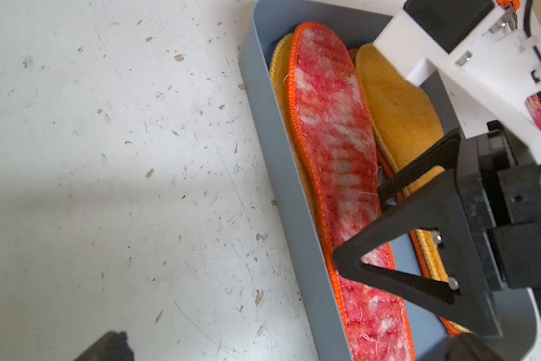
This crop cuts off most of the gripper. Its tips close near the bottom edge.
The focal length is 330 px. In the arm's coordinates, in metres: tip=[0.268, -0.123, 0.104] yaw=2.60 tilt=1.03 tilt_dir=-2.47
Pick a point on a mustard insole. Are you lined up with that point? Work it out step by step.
Mustard insole: at (396, 107)
Where the gripper would land if it went straight down: (197, 342)
Gap right in the image: about 0.140 m
Gap up in the image: about 0.165 m
Image right, in the arm's axes = (cos(yaw), sin(yaw)) = (cos(2.60), sin(2.60)) = (-0.857, 0.516)
Image up, in the arm's axes = (-sin(yaw), cos(yaw)) = (-0.516, -0.857)
Move = gap right * image right + gap up * image up = 0.140 * (-0.857, 0.516) + 0.165 * (-0.516, -0.857) = (-0.205, -0.069) m
New position = tip + move = (0.268, -0.123) + (-0.205, -0.069) = (0.063, -0.192) m
Distance to move = sqrt((-0.205)^2 + (-0.069)^2) = 0.216 m
Lined up (within 0.02 m)? 0.216 >= 0.02, so no
